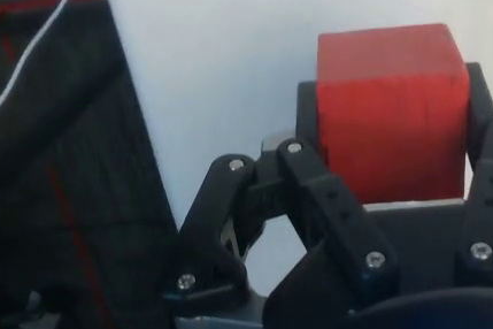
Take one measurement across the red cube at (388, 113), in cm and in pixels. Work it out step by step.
Actual span: about 4.1 cm
Opposite edges: (318, 116), (468, 111)
Apparent span = sqrt((468 - 318)^2 + (116 - 111)^2) = 150 px
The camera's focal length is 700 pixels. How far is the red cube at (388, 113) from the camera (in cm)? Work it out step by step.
Depth = focal length * actual span / apparent span = 700 * 4.1 / 150 = 19.1 cm
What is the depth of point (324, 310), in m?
0.139
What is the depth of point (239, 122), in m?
0.399
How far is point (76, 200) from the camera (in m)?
1.434
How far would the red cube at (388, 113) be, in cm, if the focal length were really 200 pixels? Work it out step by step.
Depth = focal length * actual span / apparent span = 200 * 4.1 / 150 = 5.5 cm
